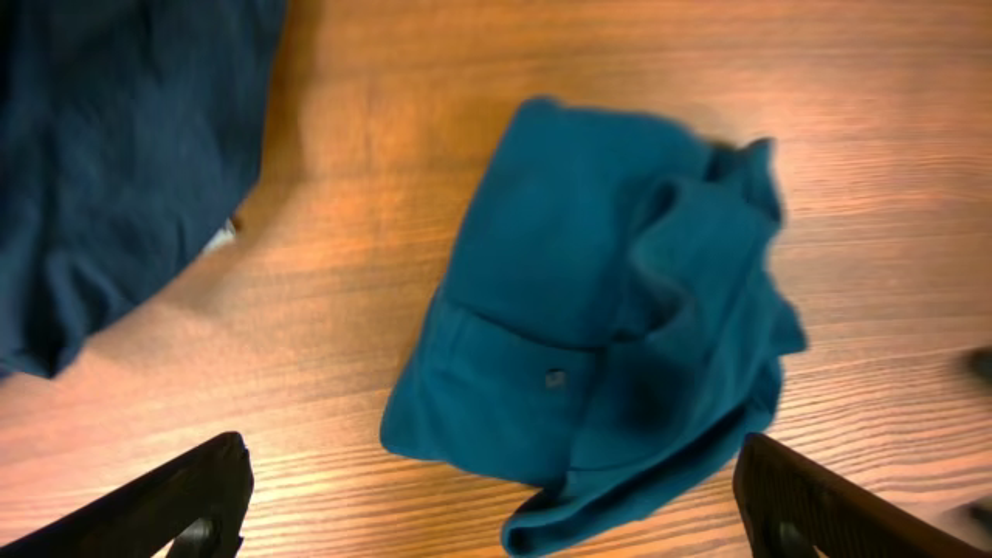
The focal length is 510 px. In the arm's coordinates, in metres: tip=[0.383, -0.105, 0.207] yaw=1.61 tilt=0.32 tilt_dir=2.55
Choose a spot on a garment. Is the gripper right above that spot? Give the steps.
Garment: at (591, 385)
Spot straight below the gripper: (427, 263)
Gap right in the picture ≈ 0.089 m
Gap up in the picture ≈ -0.064 m
Picture right, in the arm's axes = (cos(yaw), sin(yaw)) = (cos(1.61), sin(1.61)) = (-0.039, 0.999)
Picture up, in the arm's axes = (-sin(yaw), cos(yaw)) = (-0.999, -0.039)
Move = gap right × picture right + gap up × picture up = 0.089 × (-0.039, 0.999) + (-0.064) × (-0.999, -0.039) = (0.060, 0.091) m
Target = tip + move = (0.383, -0.105) + (0.060, 0.091) = (0.443, -0.014) m
Length of the move = √(0.060² + 0.091²) = 0.109 m
Lined up (within 0.02 m)? 0.109 ≥ 0.02, so no
